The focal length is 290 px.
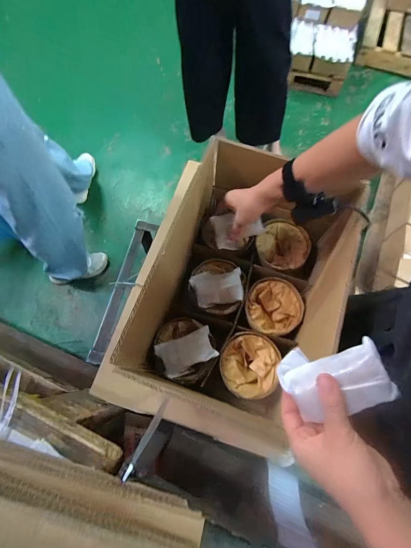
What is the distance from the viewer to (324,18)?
4.710ft

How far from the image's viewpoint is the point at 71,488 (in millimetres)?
337

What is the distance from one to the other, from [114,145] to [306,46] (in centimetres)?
113.6

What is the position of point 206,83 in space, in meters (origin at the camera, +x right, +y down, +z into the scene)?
(0.006, -0.828, 1.255)

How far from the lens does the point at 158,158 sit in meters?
1.54

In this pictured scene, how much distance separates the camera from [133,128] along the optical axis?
1.57 metres

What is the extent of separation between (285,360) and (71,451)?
0.33 metres

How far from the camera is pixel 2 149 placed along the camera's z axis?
67.3cm

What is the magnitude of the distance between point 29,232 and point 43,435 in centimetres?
71.7

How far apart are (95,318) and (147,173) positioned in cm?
78.3

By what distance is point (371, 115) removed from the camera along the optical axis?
1.025 ft

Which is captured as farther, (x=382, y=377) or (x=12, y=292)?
(x=12, y=292)

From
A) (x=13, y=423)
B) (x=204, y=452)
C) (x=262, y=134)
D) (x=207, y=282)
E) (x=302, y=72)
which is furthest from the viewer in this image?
(x=302, y=72)

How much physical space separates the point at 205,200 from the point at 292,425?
0.44 meters

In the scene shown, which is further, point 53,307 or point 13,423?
point 53,307

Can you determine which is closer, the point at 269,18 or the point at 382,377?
the point at 382,377

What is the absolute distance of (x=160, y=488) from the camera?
0.40 m

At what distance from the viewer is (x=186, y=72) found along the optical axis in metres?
1.22

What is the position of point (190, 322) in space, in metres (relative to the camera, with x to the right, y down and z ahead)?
(-0.030, 0.096, 0.575)

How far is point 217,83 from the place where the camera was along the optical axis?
125.4cm

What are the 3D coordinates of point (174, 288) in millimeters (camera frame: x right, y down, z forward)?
(-62, 30, 578)

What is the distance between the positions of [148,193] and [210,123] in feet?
1.49

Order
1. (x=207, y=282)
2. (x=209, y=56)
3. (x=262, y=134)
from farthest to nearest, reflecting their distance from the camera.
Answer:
(x=262, y=134) > (x=209, y=56) > (x=207, y=282)
